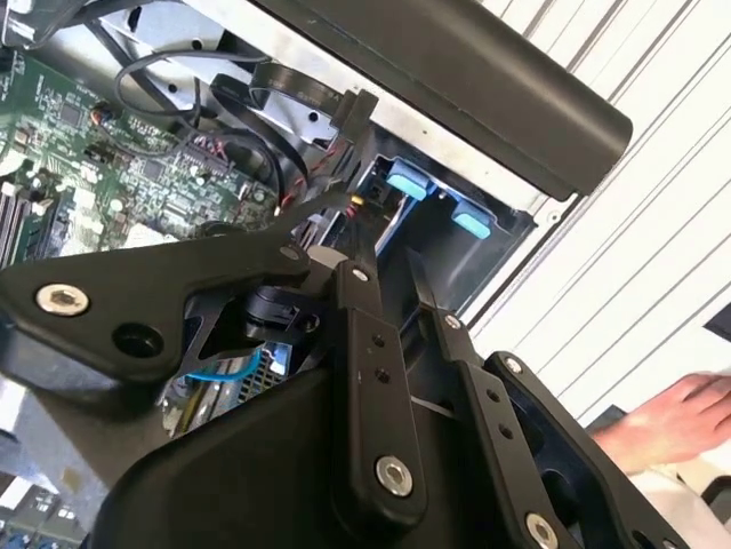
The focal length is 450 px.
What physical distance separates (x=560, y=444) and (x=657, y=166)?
311 mm

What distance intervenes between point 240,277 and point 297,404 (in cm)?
3.3

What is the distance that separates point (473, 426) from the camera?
85 millimetres

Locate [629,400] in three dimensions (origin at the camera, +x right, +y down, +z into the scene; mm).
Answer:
(341, 164, 575)

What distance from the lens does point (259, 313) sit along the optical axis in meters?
0.106

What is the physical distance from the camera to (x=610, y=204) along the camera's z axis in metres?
0.344

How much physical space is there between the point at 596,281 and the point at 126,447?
38.9cm

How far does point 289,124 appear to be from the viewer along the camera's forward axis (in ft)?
0.737

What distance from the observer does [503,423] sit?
8.7 centimetres

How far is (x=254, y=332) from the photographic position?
10.6 cm

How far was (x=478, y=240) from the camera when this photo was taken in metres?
0.226

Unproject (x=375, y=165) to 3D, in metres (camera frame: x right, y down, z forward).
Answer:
(0.004, -0.043, 0.181)

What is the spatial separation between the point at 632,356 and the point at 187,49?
17.09 inches

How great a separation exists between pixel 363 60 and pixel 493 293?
107mm

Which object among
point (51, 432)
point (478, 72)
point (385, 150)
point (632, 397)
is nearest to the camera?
point (51, 432)

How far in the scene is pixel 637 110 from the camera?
0.310m

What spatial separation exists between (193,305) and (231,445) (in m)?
0.031

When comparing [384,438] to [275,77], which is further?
[275,77]

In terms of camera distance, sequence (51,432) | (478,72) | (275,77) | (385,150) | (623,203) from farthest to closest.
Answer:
(623,203) > (385,150) > (478,72) > (275,77) > (51,432)

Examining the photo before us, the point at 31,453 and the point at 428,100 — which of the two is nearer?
the point at 31,453

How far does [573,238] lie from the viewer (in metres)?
0.359

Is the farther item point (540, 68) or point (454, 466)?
point (540, 68)

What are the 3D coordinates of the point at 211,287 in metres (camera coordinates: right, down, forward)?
(-0.030, 0.003, 0.090)
